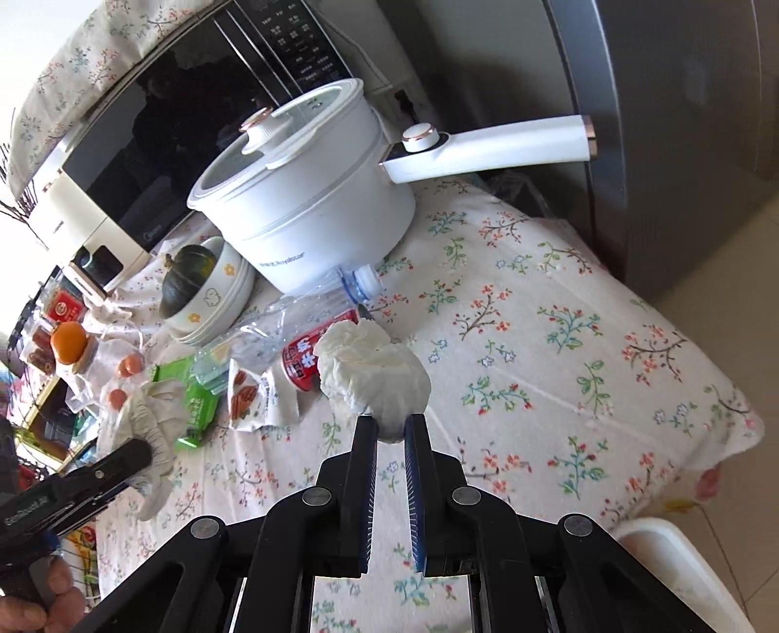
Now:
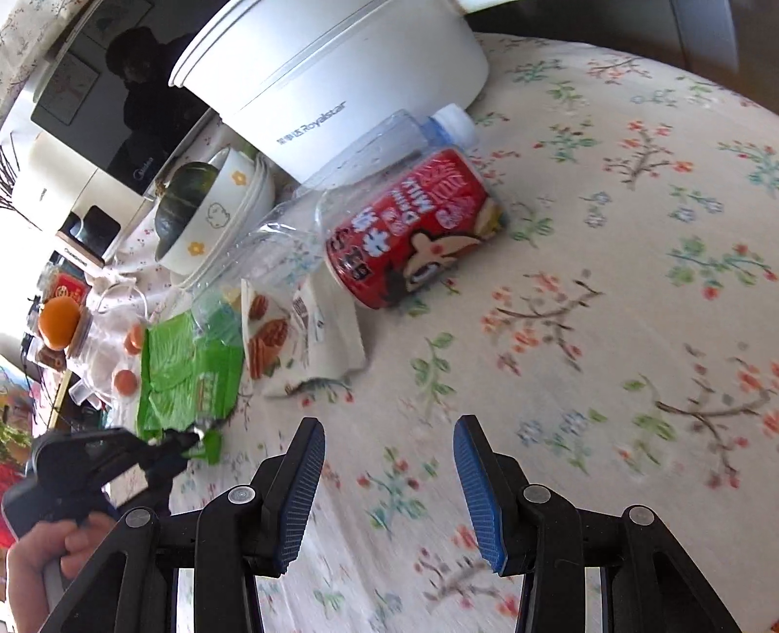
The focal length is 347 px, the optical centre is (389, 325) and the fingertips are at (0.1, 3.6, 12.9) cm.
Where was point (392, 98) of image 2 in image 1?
[335, 252]
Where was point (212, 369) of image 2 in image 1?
[199, 397]
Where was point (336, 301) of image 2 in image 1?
[285, 385]
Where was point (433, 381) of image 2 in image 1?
[332, 436]
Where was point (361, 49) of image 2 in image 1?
[317, 222]
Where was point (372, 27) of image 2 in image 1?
[326, 207]
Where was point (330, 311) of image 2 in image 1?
[282, 389]
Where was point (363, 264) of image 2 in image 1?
[301, 370]
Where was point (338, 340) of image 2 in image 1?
[285, 406]
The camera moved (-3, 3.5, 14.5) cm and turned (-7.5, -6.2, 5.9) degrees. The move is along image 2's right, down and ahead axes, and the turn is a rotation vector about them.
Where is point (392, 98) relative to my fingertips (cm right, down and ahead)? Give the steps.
Match in image 1: (335, 252)
Lens distortion: too large to triangulate
Depth ≈ 21.1 cm
Right of the camera ≈ 0.2 cm
Down from the camera ≈ -16.4 cm
Offset = (right, down, depth) - fingertips = (0.2, -16.4, 21.1) - (0.1, 3.6, 12.9) = (0.1, -20.0, 8.2) cm
If I closed now, would that point be between the fingertips? no
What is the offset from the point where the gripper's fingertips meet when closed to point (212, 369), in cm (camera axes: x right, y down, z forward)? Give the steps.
Match in image 1: (199, 397)
Lens distortion: too large to triangulate
Depth ≈ 25.7 cm
Right of the camera ≈ -14.6 cm
Down from the camera ≈ 3.6 cm
Offset = (right, down, depth) - fingertips = (-14.6, 3.6, 25.7) - (0.1, 3.6, 12.9) = (-14.7, 0.0, 12.8) cm
If I closed now, would that point be between the fingertips? no
